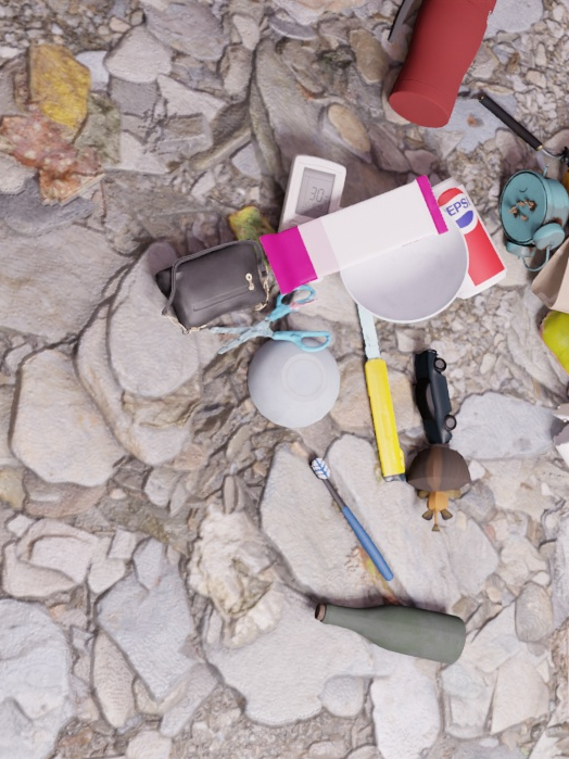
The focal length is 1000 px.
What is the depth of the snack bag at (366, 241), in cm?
109.3
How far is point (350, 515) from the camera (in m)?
1.124
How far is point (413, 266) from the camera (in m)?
1.100
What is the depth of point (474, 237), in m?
1.148
